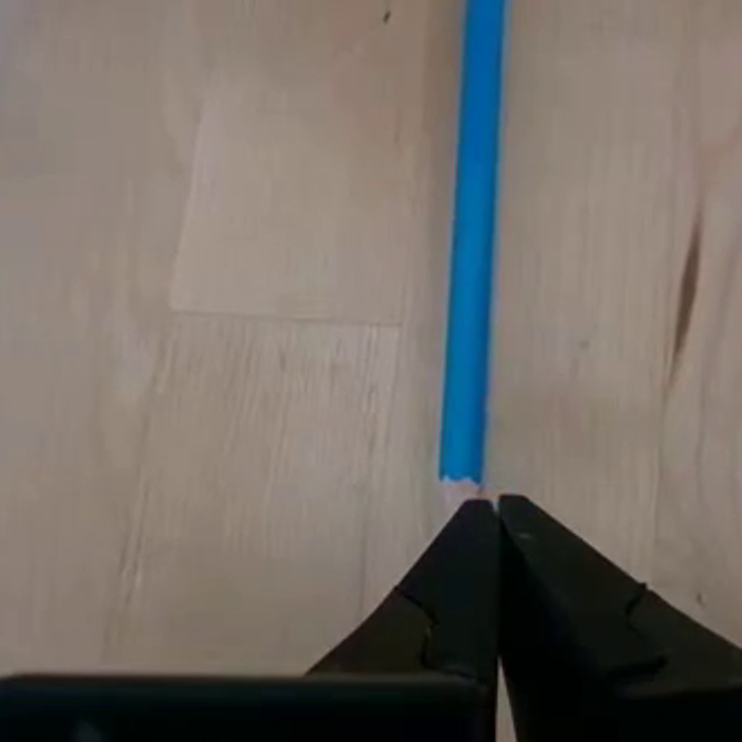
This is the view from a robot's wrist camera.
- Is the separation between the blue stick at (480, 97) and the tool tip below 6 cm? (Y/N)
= N
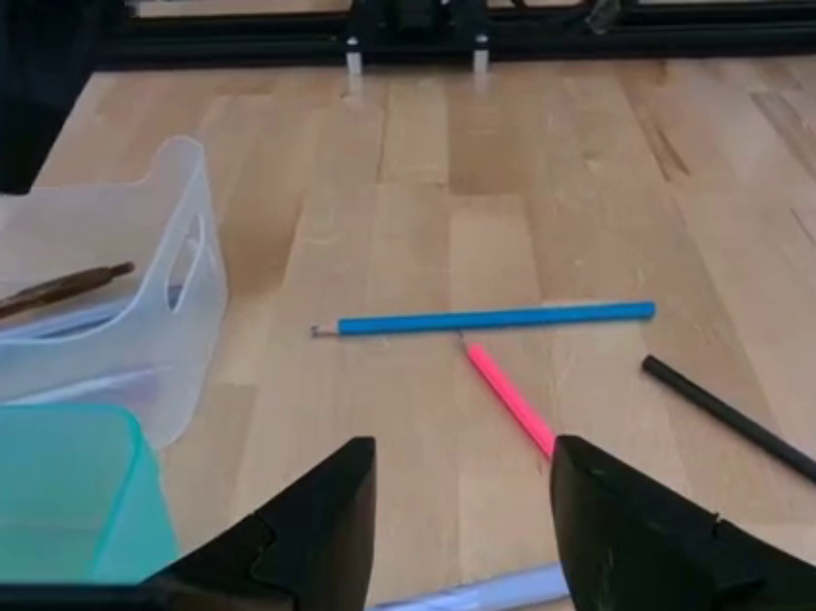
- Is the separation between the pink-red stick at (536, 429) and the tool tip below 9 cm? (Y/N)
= N
